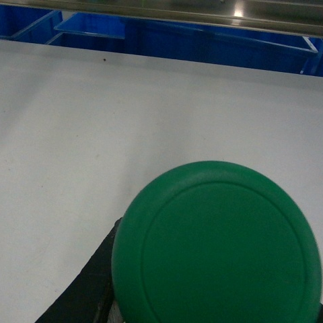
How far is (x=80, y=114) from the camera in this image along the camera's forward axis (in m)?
0.371

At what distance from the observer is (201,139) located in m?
0.352

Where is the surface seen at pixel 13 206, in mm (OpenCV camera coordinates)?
(-160, 48, 282)

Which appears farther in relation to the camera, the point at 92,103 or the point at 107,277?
the point at 92,103

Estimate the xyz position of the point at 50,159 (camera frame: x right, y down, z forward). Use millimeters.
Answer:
(-135, -2, 322)

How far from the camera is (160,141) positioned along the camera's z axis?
347mm

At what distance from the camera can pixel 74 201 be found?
0.948 ft

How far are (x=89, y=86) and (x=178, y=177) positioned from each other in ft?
1.247

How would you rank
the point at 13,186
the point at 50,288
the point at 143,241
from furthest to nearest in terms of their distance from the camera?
the point at 13,186 > the point at 50,288 > the point at 143,241

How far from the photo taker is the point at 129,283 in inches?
2.35

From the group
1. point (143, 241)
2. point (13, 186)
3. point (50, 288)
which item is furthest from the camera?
point (13, 186)

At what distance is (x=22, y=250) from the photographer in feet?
0.833

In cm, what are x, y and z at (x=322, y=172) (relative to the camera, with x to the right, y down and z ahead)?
(19.5, 1.3, 33.2)

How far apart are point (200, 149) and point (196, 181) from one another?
11.05 inches

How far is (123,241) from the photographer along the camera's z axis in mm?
63

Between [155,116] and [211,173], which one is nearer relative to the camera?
[211,173]

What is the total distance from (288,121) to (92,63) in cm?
31.7

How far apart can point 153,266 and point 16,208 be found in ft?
0.890

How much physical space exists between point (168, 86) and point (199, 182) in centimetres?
36.9

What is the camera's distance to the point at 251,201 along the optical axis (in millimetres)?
63

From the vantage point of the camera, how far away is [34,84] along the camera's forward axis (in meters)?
0.407

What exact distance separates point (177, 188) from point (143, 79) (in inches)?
15.04

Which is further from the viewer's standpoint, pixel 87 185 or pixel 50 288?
pixel 87 185
